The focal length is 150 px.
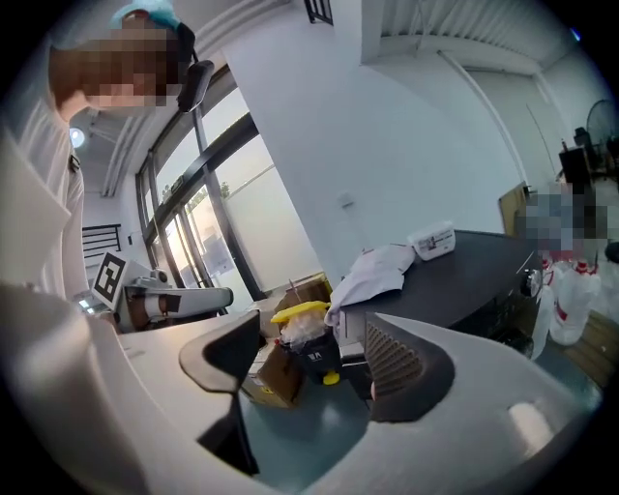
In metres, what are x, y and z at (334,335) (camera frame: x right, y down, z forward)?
(0.152, 0.596, 0.819)

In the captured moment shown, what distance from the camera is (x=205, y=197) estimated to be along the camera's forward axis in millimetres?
1679

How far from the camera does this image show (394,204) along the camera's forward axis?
3.067 feet

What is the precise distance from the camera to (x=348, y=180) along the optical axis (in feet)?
3.240

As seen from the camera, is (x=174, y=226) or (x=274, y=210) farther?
(x=174, y=226)

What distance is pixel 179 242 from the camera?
1.889m

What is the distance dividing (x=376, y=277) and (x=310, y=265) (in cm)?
112.3

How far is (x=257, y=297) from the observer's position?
1.628 m

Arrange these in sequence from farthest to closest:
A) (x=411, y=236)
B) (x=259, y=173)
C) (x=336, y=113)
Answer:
1. (x=259, y=173)
2. (x=336, y=113)
3. (x=411, y=236)

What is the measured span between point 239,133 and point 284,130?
2.467ft

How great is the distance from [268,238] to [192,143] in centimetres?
197.6

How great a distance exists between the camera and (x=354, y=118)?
0.909 m

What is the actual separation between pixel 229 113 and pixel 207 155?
2.142 feet

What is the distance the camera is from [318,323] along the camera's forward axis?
86.9 cm

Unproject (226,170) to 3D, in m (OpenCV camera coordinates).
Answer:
(-1.034, -0.878, 1.581)

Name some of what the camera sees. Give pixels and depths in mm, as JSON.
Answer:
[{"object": "white cloth", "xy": [371, 272], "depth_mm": 411}, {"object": "yellow-lidded tub", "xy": [303, 328], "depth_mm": 823}]

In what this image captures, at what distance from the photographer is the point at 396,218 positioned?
943 mm

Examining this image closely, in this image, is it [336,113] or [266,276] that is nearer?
[336,113]
